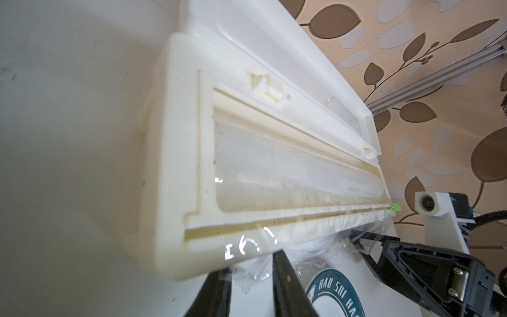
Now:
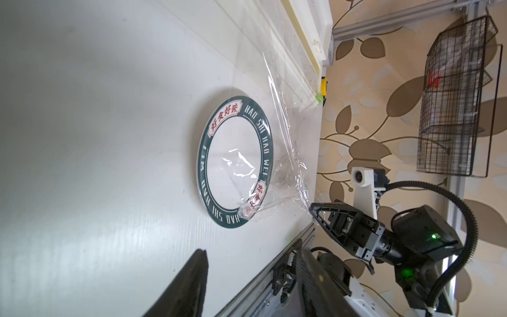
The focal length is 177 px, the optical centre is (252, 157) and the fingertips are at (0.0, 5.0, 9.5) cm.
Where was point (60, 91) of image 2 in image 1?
out of view
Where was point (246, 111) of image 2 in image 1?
[335, 290]
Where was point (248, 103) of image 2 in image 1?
[337, 280]
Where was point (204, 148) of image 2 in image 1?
out of view
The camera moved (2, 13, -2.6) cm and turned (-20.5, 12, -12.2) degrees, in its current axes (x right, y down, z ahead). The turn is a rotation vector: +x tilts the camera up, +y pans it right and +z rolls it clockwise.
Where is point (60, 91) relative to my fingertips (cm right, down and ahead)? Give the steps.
Same point in image 1: out of view, so can't triangulate
Depth ≈ 11.6 cm
Right of the camera ≈ -12.6 cm
Down from the camera ≈ -4.1 cm
From the fingertips = (right, down, depth) − fingertips = (-12.6, -4.1, 11.6) − (0.0, 5.0, 9.5) = (-12.6, -9.1, 2.1) cm
Would the fingertips close on that exact spot? no
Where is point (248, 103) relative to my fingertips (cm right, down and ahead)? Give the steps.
Same point in image 1: (337, 280)
Lens distortion: small, but non-square pixels can throw off triangulation
Depth ≈ 26.7 cm
Right of the camera ≈ -0.7 cm
Down from the camera ≈ -7.6 cm
From the fingertips = (right, down, depth) − fingertips = (-0.7, -7.6, 26.7) − (0.0, 5.0, 9.5) = (-0.7, -12.6, 17.2) cm
Would the fingertips close on that exact spot? no
